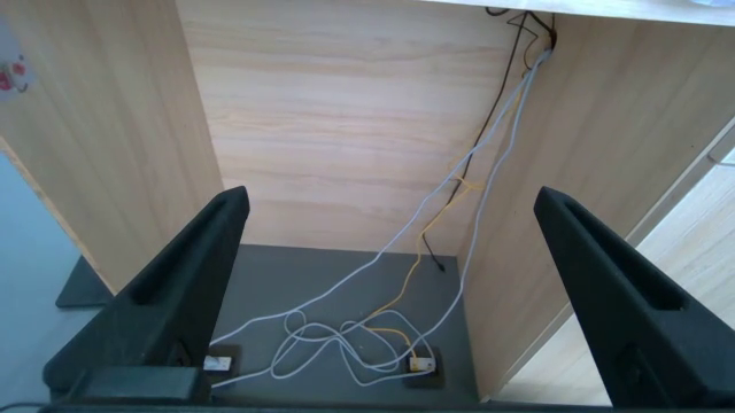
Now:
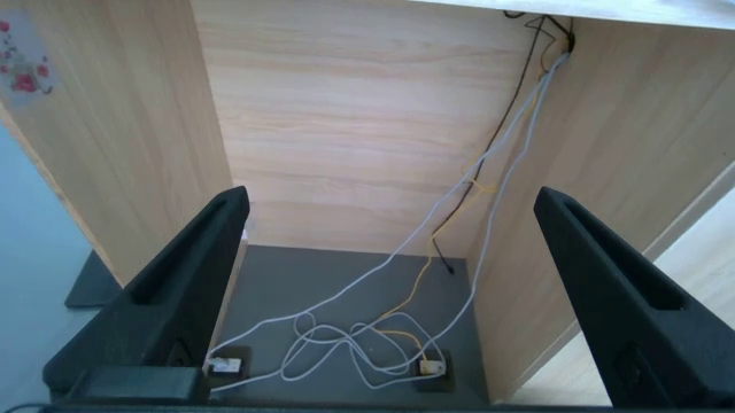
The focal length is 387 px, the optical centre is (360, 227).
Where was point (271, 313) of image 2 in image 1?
[262, 312]
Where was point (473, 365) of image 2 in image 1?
[463, 362]
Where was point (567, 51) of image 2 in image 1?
[550, 47]
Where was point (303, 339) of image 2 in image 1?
[293, 337]
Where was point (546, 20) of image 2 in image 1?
[528, 16]
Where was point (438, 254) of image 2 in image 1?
[428, 251]
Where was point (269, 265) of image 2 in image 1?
[260, 264]
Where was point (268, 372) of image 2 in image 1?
[258, 370]
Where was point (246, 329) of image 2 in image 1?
[236, 327]
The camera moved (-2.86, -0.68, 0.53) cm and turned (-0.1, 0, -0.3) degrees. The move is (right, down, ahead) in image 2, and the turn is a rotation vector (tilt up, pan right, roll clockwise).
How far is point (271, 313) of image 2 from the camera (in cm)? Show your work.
In image 1: (262, 312)
Lens distortion: small
Without the rotation = (262, 312) rotated by (0.1, 0, 0.3) degrees = (262, 311)
Disparity in x = 262 − 271 = -9 px, too small to triangulate
Depth ≈ 110.4 cm
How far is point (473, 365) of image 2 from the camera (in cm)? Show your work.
In image 1: (463, 362)
Lens distortion: small
Without the rotation = (463, 362) rotated by (0.1, 0, 0.3) degrees = (462, 362)
Disparity in x = 462 − 473 = -11 px
Pixels from centre = 462 − 360 = 102 px
Depth = (focal length × move right − pixels from centre × move ahead) ÷ disparity = (387 × (-2.86) − 102 × 0.53) ÷ (-11) = (-1106.82 − 54.06) ÷ (-11) = -1160.88 ÷ (-11) = 105.5 cm
